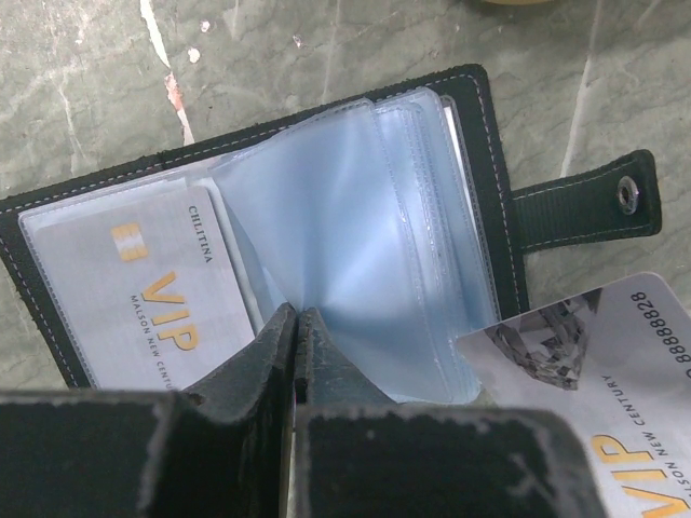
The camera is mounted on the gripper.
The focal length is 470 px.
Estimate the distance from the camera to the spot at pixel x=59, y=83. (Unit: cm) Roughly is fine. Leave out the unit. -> 13
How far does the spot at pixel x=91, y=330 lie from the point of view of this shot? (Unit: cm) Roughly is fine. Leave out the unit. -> 15
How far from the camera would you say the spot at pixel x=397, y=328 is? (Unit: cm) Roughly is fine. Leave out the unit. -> 15
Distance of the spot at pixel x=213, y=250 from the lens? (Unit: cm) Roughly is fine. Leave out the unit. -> 14
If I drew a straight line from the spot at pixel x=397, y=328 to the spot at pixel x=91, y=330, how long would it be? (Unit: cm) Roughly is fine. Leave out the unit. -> 10
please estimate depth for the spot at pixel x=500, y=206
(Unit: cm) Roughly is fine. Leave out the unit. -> 15
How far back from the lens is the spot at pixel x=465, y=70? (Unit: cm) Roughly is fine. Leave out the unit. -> 14
